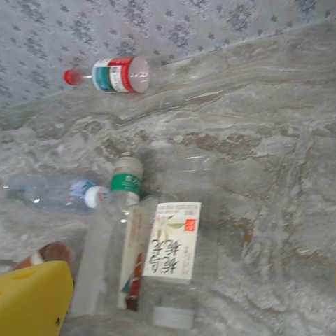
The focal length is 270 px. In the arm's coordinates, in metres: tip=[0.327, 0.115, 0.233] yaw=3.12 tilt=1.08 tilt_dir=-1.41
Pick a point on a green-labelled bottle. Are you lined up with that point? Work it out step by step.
Green-labelled bottle: pixel (123, 185)
Spot straight below the gripper: (278, 325)
Error right in the image ≈ -0.165 m
Error up in the image ≈ 0.160 m
Image right, in the arm's axes = (cos(yaw), sin(yaw)) = (cos(3.12), sin(3.12)) = (-1.000, 0.022)
Image up, in the arm's axes = (-sin(yaw), cos(yaw)) = (-0.022, -1.000)
Move = error right · image right + error up · image up = -0.165 · (-1.000, 0.022) + 0.160 · (-0.022, -1.000) = (0.161, -0.164) m
Goal = tip + move = (0.327, 0.115) + (0.161, -0.164) = (0.488, -0.049) m
Length of the move = √(0.161² + (-0.164)²) = 0.230 m
Lined up (within 0.02 m)? 0.230 ≥ 0.02, so no
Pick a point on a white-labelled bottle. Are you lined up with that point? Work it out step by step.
White-labelled bottle: pixel (175, 241)
Spot straight below the gripper: (278, 325)
Error right in the image ≈ -0.087 m
Error up in the image ≈ 0.076 m
Image right, in the arm's axes = (cos(yaw), sin(yaw)) = (cos(3.12), sin(3.12)) = (-1.000, 0.022)
Image up, in the arm's axes = (-sin(yaw), cos(yaw)) = (-0.022, -1.000)
Move = error right · image right + error up · image up = -0.087 · (-1.000, 0.022) + 0.076 · (-0.022, -1.000) = (0.085, -0.078) m
Goal = tip + move = (0.327, 0.115) + (0.085, -0.078) = (0.412, 0.037) m
Length of the move = √(0.085² + (-0.078)²) = 0.115 m
Lined up (within 0.02 m)? 0.115 ≥ 0.02, so no
